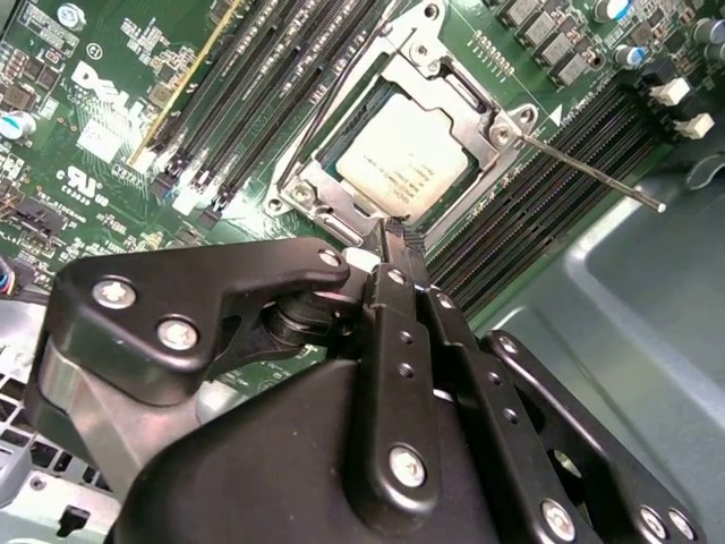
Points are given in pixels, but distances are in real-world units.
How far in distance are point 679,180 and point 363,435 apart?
19.4 cm

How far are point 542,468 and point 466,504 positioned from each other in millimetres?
16

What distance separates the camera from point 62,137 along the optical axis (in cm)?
16.7

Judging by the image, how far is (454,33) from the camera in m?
0.163

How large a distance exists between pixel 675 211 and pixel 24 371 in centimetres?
31.2

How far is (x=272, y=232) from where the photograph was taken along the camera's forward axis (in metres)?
0.192

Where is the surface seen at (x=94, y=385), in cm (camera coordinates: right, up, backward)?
(-4.0, -1.8, -6.7)

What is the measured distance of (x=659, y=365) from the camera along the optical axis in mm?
150

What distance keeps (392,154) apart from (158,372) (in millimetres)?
131

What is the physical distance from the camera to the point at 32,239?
7.25 inches

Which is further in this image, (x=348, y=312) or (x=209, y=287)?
(x=348, y=312)

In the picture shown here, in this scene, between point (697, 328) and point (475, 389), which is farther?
point (697, 328)

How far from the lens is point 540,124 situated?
18.2 cm

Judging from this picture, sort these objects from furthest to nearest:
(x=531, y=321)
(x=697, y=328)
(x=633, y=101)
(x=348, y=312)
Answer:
1. (x=531, y=321)
2. (x=633, y=101)
3. (x=697, y=328)
4. (x=348, y=312)

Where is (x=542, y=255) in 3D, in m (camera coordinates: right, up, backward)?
(0.086, 0.006, -0.212)

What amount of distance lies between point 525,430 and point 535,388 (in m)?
0.027

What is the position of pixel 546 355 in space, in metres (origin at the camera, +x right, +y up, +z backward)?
(0.079, -0.037, -0.189)

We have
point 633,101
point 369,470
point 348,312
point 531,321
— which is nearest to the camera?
point 369,470

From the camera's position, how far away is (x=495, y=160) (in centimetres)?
18.1

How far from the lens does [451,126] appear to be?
173mm

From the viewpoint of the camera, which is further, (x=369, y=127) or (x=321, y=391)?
(x=369, y=127)

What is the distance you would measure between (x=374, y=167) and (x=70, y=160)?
0.117m

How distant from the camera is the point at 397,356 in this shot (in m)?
0.089
